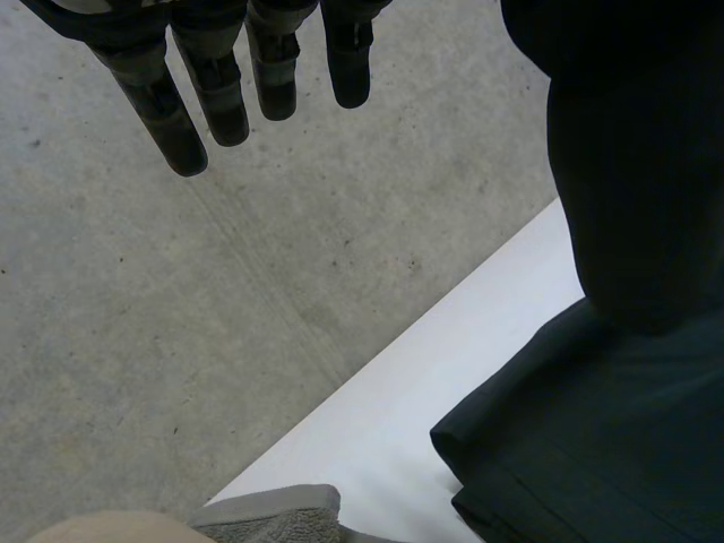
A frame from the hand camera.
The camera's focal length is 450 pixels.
For this image, determine the depth of the surface at (x=370, y=477). In metres, please.
Looks like 0.385 m.
What's the camera's distance to the surface at (x=310, y=222), in metres?
Somewhere near 0.667 m.
Camera-wise, the surface at (x=191, y=511) or the surface at (x=302, y=109), which is closer?
The surface at (x=191, y=511), I think.
Find the real distance, not the image one, between the surface at (x=370, y=477) and the surface at (x=302, y=109). In metres, please.
~0.532 m
